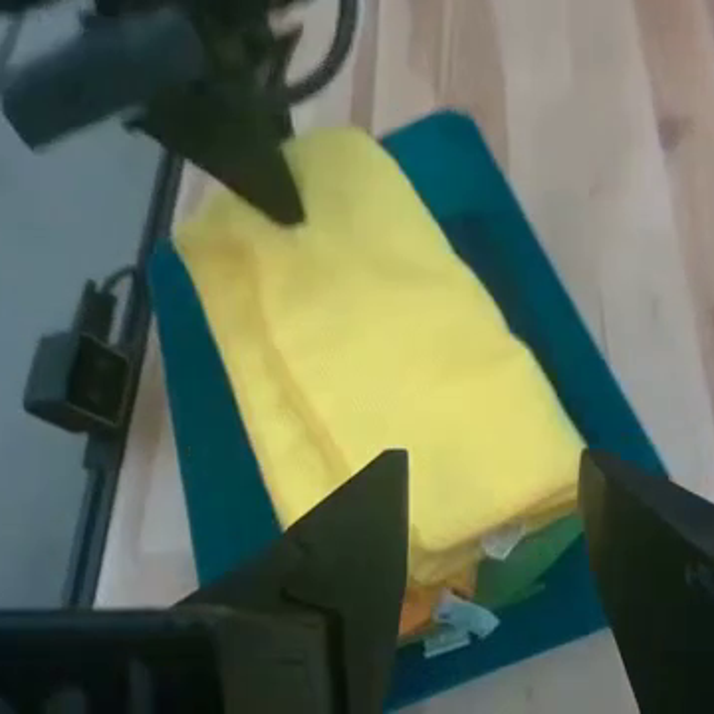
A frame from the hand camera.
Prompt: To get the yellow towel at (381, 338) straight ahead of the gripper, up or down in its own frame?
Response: Down

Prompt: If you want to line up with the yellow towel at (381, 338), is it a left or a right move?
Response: Left

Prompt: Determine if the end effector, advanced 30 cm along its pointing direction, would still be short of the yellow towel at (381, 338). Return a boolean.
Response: False

